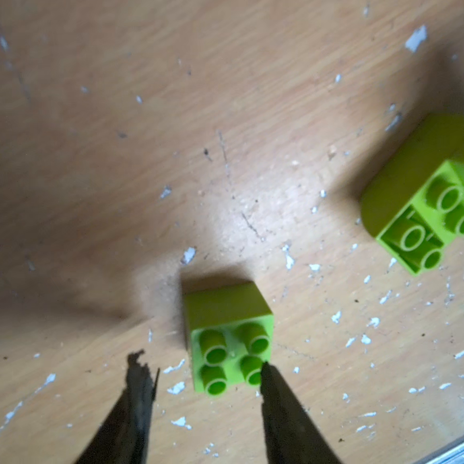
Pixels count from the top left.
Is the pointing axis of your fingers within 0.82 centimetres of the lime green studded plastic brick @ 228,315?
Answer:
no
